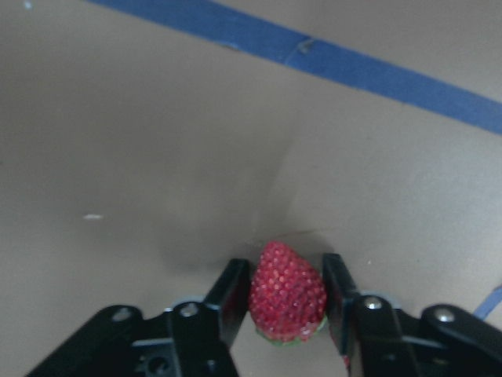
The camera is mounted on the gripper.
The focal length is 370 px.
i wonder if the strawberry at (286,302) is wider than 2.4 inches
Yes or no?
No.

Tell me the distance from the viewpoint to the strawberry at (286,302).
It's 5.1 inches away.

